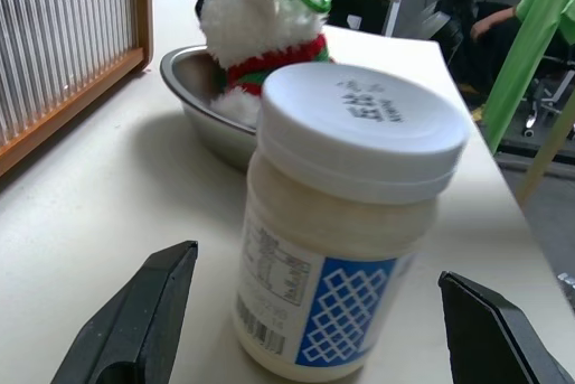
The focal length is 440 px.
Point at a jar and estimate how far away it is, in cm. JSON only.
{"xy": [360, 146], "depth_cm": 11.8}
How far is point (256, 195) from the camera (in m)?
0.148
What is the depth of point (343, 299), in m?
0.151
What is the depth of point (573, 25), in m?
0.957
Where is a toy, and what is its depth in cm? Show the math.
Position in the image: (263, 16)
Opposite edges: (207, 47), (326, 47)
Apparent span = 326 - 207 = 119 px
True span ≈ 7.8 cm
Depth = focal length * true span / apparent span = 440 * 7.8 / 119 = 28.8 cm
